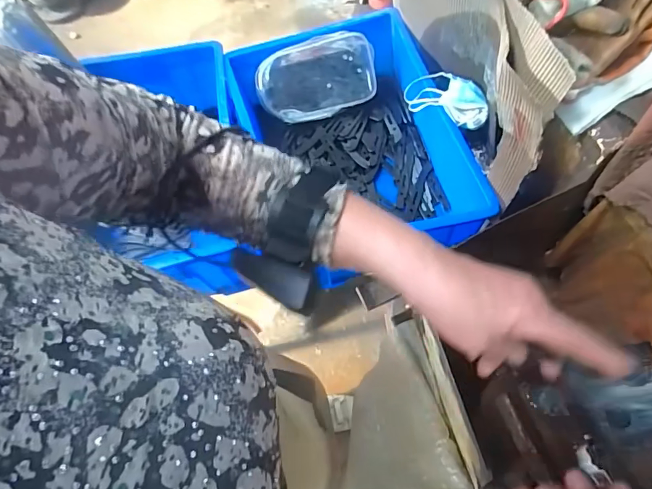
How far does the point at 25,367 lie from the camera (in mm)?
161

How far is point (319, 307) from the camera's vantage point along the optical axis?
136.6 centimetres

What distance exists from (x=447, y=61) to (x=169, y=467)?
0.655 metres

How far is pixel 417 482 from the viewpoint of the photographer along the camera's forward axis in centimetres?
49.6

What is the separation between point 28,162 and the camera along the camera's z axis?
0.220 metres

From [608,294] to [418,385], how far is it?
0.810 ft

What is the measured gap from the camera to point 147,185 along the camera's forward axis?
0.303m

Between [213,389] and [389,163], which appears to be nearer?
[213,389]

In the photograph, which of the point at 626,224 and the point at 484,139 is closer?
the point at 626,224

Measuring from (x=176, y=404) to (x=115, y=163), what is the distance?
5.87 inches

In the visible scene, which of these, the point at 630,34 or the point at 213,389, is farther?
the point at 630,34

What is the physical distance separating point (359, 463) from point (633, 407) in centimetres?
33.6

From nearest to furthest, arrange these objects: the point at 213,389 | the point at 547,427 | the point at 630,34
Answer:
the point at 213,389 < the point at 547,427 < the point at 630,34

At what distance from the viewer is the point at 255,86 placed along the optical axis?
2.536 ft

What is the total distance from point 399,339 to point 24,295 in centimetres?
43.5

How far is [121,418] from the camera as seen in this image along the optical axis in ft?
0.575

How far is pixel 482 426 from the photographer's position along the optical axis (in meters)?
0.438

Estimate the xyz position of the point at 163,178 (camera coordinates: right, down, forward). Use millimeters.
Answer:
(-103, -42, 306)

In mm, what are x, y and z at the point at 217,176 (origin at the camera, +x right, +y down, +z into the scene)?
(-71, -45, 310)

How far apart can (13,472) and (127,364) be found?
0.155ft

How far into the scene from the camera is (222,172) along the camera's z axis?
31.1 cm

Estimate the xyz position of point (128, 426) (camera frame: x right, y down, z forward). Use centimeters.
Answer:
(-7.5, 7.0, 17.5)

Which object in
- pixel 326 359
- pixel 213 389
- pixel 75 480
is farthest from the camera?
pixel 326 359
